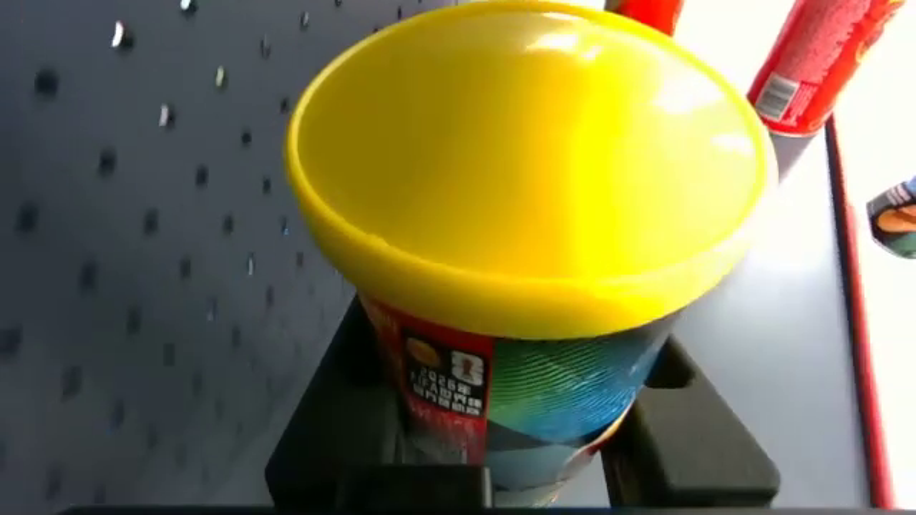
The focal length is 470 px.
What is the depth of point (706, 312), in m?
0.29
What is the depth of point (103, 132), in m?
0.14
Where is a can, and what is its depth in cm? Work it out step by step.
Location: (832, 29)
Endpoints: (782, 29), (852, 75)
Size in pixels = √((852 - 782)² + (75 - 29)²) = 84 px
Physical size ≈ 6.3 cm
Depth = focal length × physical size / size in pixels = 470 × 6.3 / 84 = 35.2 cm
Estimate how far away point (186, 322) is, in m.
0.19
